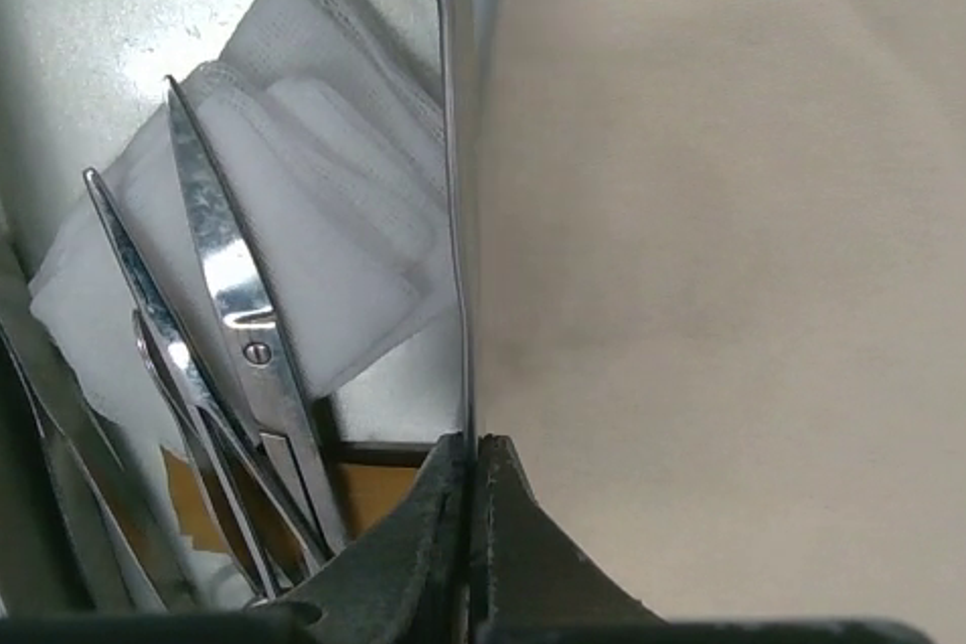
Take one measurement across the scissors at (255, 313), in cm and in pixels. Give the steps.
Actual size ≈ 1.1 cm
Edges: (221, 326), (275, 307)
Size in pixels = √((275 - 221)² + (326 - 307)²) = 57 px
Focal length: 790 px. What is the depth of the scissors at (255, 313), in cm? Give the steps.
Depth = focal length × actual size / size in pixels = 790 × 1.1 / 57 = 15.2 cm
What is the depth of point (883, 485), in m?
0.180
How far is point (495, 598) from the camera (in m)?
0.075
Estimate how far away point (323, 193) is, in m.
0.141
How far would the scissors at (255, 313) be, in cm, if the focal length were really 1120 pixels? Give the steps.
Depth = focal length × actual size / size in pixels = 1120 × 1.1 / 57 = 21.6 cm
